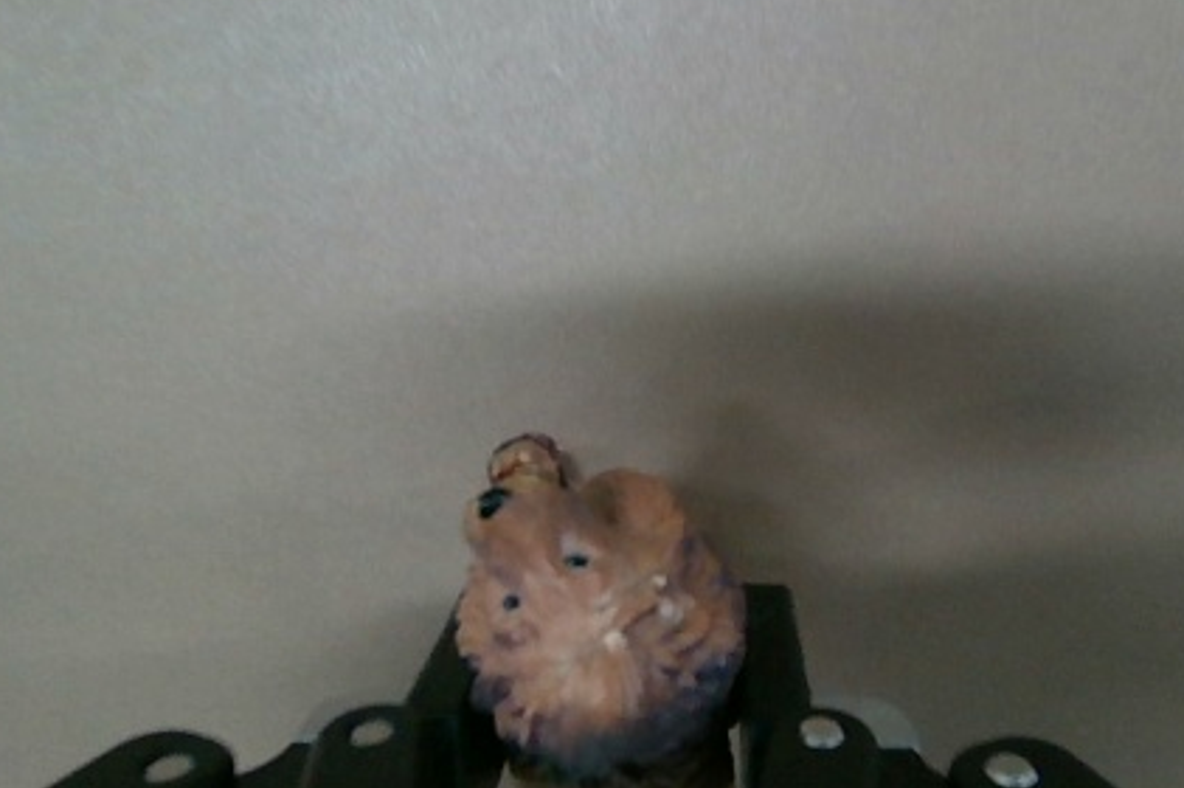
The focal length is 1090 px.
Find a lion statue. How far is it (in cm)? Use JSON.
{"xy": [603, 631], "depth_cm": 12.3}
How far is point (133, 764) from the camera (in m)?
0.108
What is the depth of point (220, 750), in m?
0.112
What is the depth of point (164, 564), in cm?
18.6
